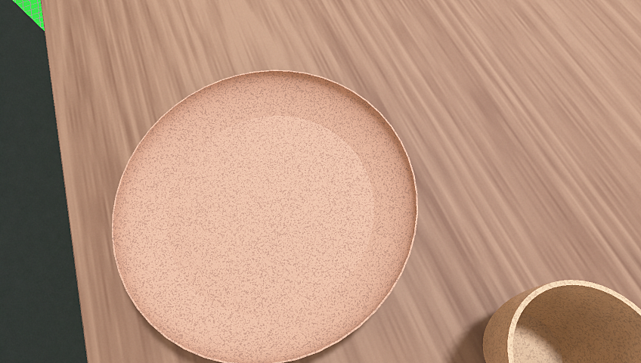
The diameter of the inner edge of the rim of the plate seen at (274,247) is 216mm.
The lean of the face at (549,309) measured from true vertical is 16 deg.
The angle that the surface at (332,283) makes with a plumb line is 90 deg.
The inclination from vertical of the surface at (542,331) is 90 deg.
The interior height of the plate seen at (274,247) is 25mm.
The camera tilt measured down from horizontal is 68 deg.
